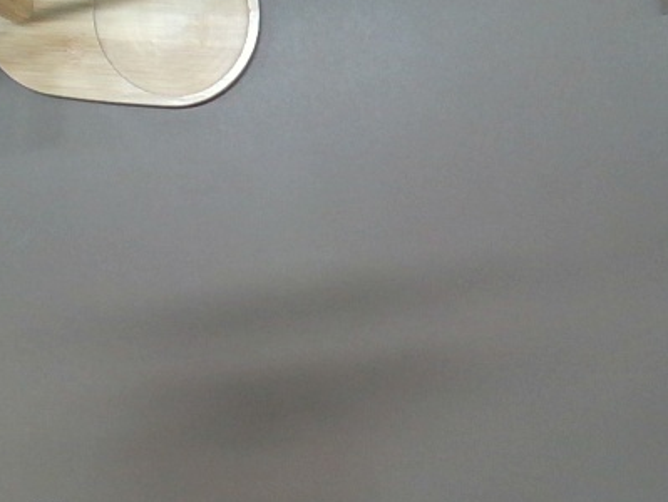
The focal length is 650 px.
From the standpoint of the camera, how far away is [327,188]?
53.3 cm

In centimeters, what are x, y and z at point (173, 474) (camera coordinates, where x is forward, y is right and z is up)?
(56.4, -14.4, -20.0)

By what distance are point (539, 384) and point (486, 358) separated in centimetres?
5.3

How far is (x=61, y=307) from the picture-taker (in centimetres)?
53.6

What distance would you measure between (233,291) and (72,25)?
24.3cm

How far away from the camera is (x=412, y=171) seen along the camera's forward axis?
1.752ft

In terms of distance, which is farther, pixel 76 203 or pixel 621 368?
pixel 621 368

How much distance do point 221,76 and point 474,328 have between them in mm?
294

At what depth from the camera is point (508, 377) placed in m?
0.566

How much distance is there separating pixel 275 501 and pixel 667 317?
0.377 meters

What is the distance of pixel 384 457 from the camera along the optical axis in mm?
572

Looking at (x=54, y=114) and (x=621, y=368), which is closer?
(x=54, y=114)

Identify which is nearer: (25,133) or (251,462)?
(25,133)

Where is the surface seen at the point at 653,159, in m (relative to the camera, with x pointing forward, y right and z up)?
(0.543, 0.260, 0.074)

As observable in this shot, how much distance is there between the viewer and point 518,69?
1.725 ft

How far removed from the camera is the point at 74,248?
1.736 ft

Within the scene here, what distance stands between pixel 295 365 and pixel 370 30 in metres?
0.280

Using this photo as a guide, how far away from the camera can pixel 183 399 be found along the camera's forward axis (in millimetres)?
554

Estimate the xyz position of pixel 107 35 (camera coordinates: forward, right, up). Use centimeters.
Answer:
(49.7, -17.5, 16.6)

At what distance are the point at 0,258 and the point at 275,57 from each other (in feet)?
0.923

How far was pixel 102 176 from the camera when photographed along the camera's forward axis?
52.2 cm
